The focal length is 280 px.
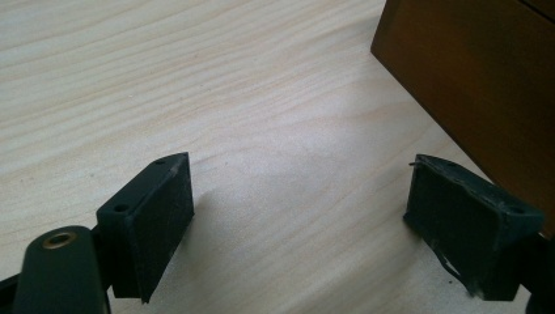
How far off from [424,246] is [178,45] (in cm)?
14.0

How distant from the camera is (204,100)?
0.412ft

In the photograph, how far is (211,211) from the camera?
0.331 feet

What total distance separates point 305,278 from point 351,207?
2.9 cm

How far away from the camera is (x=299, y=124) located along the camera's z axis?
119 mm

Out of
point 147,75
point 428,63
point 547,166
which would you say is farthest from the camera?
point 147,75

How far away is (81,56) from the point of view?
0.138 m

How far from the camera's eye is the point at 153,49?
0.464 ft

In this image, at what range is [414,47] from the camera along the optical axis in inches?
4.48

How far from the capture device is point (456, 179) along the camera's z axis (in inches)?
2.81

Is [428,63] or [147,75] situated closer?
[428,63]

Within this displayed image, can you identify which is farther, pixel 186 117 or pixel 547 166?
pixel 186 117

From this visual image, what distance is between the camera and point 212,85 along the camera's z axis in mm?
130

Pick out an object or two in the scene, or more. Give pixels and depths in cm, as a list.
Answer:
- box [478, 84]: 9.6 cm

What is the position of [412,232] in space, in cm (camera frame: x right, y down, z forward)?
(4.7, 2.6, 9.8)

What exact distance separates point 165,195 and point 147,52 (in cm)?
9.8

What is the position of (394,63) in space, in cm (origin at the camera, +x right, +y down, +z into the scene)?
(5.3, -4.2, 12.7)
